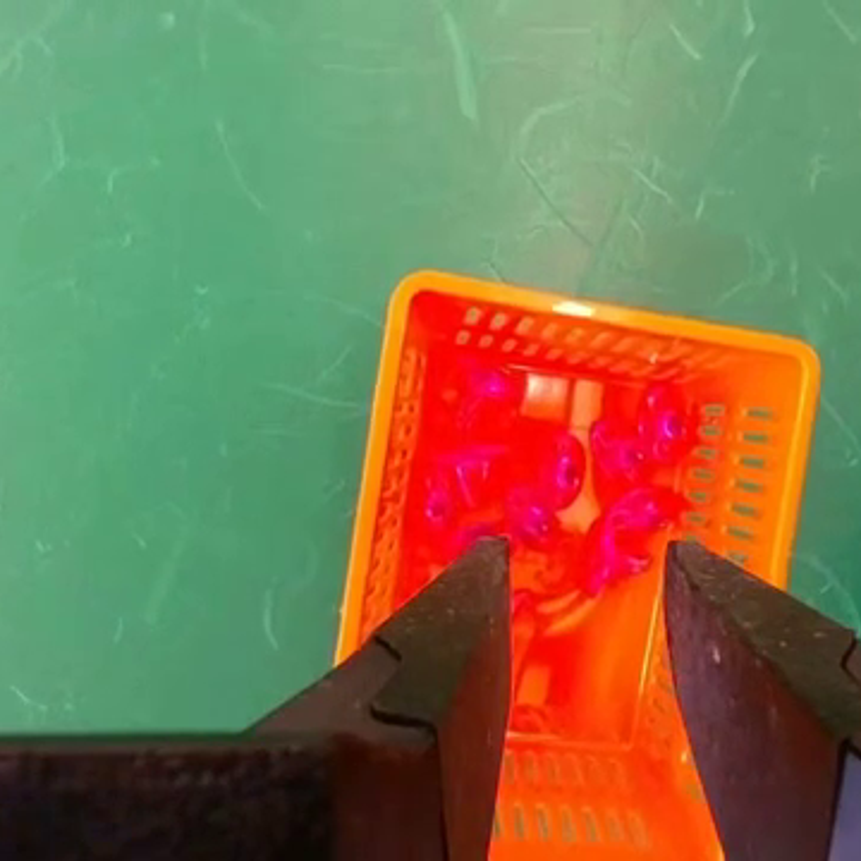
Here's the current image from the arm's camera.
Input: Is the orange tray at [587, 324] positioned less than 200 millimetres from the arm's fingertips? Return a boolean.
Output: True
